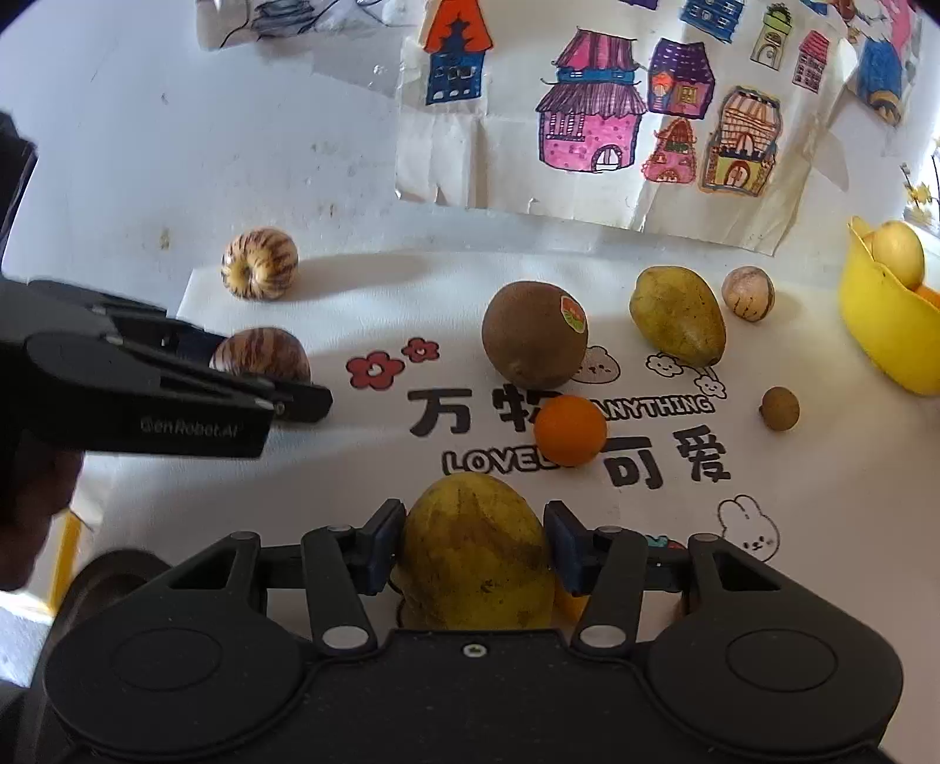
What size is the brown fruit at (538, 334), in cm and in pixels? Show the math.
True span ≈ 5.4 cm
Edges: (482, 334), (587, 334)
Apparent span = 587 - 482 = 105 px
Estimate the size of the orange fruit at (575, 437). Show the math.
True span ≈ 3.3 cm
Edges: (543, 405), (594, 456)
Apparent span = √((594 - 543)² + (456 - 405)²) = 72 px
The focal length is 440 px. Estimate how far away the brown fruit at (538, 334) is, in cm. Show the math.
Distance = focal length · true span / apparent span = 440 · 5.4 / 105 = 22.6 cm
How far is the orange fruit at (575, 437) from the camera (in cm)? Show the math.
Distance = focal length · true span / apparent span = 440 · 3.3 / 72 = 20.2 cm
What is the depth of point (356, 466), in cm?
19.8
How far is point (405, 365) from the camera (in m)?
0.24
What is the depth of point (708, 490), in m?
0.20
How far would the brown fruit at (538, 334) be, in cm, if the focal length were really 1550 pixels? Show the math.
Distance = focal length · true span / apparent span = 1550 · 5.4 / 105 = 79.7 cm
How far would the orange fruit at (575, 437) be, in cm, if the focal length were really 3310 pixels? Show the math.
Distance = focal length · true span / apparent span = 3310 · 3.3 / 72 = 151.7 cm
